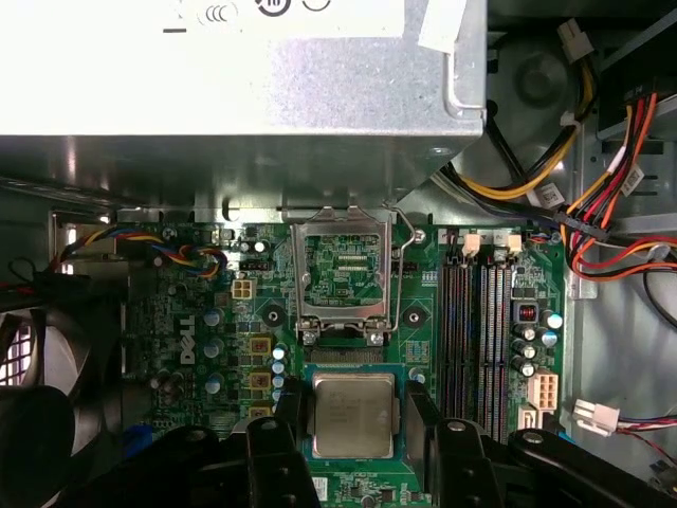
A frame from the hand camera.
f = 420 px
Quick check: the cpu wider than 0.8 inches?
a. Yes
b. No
a
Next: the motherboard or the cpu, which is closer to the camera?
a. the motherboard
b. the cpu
b
